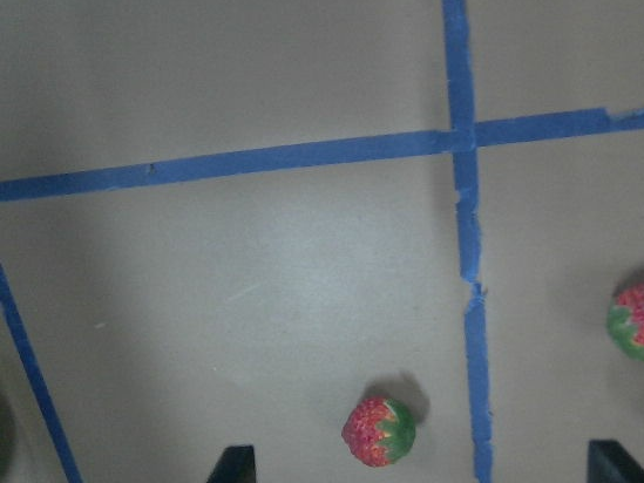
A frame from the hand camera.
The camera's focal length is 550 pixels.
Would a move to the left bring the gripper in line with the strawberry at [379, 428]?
Yes.
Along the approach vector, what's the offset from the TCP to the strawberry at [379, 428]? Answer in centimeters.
~8.1 centimeters.
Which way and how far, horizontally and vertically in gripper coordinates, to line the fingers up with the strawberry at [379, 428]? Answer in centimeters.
Left 1.2 centimeters and down 2.6 centimeters.
